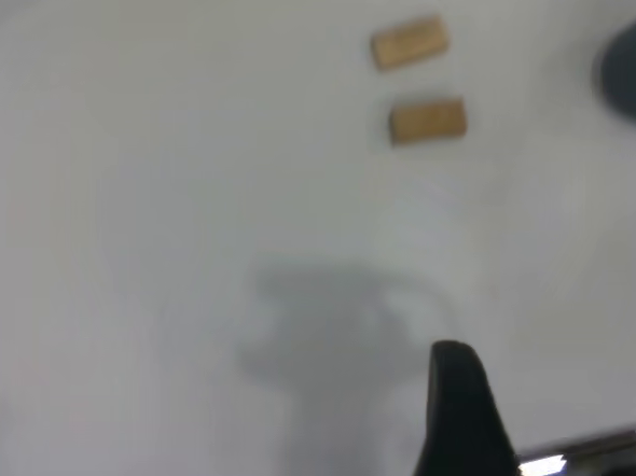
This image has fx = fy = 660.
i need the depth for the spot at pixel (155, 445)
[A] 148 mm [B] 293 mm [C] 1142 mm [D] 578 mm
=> D
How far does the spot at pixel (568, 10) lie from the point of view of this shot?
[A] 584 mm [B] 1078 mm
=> A
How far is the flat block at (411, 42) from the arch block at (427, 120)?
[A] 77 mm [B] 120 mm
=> A
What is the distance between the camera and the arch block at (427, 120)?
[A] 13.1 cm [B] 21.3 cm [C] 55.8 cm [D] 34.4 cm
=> C
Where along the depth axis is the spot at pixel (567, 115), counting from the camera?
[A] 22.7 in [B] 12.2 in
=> A
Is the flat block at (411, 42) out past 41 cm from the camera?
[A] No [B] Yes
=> B
